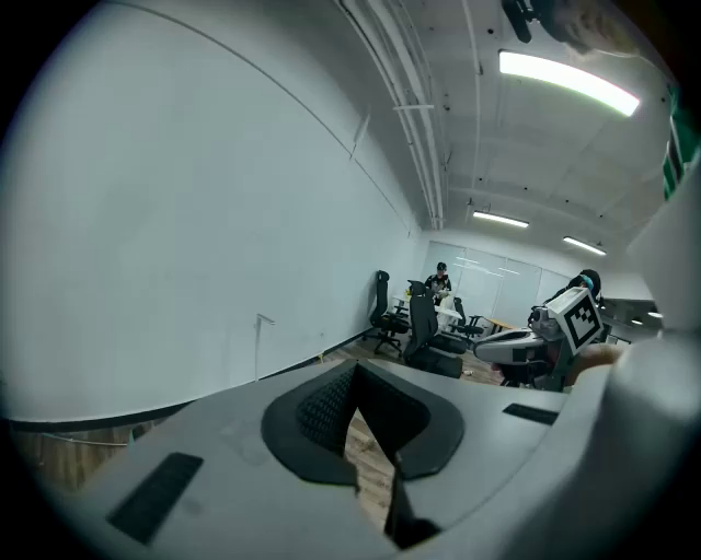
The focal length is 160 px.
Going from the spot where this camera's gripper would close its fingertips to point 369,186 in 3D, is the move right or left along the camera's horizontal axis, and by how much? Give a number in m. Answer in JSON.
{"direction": "right", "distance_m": 0.179}

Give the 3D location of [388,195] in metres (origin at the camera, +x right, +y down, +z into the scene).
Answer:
(0.492, -1.202, 2.155)

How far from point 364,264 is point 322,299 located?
773mm

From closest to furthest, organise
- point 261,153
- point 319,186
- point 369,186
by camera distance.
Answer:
point 261,153 → point 319,186 → point 369,186

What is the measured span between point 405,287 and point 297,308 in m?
3.33

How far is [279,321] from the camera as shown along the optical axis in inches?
46.40

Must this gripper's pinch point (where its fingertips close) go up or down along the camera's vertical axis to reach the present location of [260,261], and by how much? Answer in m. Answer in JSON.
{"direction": "up", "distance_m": 0.167}

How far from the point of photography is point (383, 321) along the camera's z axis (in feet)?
7.60

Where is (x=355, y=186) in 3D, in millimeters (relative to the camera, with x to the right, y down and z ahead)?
(21, -946, 1532)

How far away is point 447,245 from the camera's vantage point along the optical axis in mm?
4119

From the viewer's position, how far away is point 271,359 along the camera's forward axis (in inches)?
46.20

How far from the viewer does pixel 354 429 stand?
96.2 centimetres

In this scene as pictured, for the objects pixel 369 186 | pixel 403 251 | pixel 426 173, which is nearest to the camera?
pixel 369 186

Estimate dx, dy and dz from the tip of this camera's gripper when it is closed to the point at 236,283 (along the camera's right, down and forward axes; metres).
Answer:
(-0.685, -0.033, 0.731)

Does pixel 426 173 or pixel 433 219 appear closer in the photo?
pixel 426 173

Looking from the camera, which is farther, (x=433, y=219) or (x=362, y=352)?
(x=433, y=219)

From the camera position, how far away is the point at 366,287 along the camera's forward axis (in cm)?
227.8

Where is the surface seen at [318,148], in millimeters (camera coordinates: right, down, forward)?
(-264, -999, 1039)

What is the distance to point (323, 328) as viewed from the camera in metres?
1.68

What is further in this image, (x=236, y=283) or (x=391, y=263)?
(x=391, y=263)

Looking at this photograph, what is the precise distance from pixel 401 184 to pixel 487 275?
319.0 cm

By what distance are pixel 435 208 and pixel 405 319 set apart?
251.8 cm

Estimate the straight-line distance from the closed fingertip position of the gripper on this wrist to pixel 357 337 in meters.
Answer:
2.49

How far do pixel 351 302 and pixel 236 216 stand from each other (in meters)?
1.54

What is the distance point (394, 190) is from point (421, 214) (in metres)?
2.03

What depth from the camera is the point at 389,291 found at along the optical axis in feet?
10.29

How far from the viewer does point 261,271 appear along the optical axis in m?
0.96
